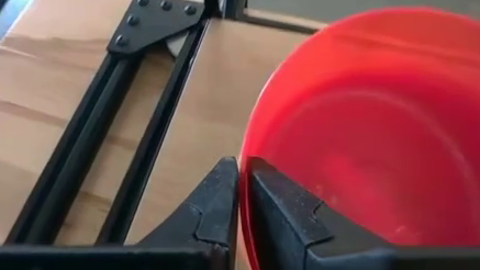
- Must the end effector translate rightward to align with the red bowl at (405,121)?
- yep
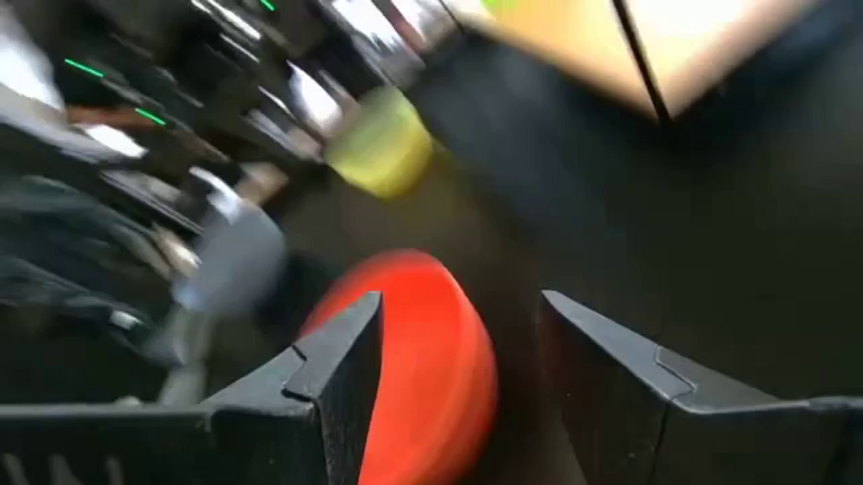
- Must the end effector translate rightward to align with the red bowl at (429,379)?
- nope
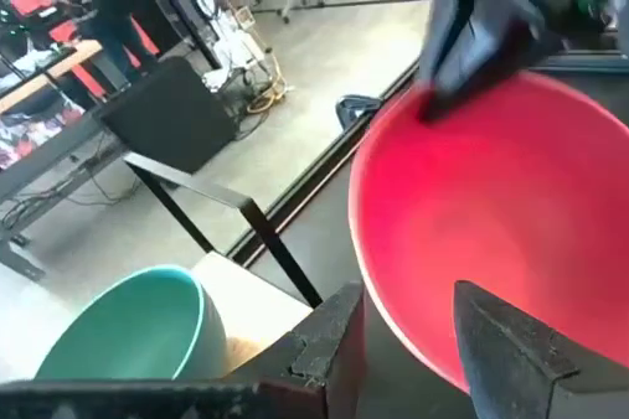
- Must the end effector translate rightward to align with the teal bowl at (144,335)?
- nope
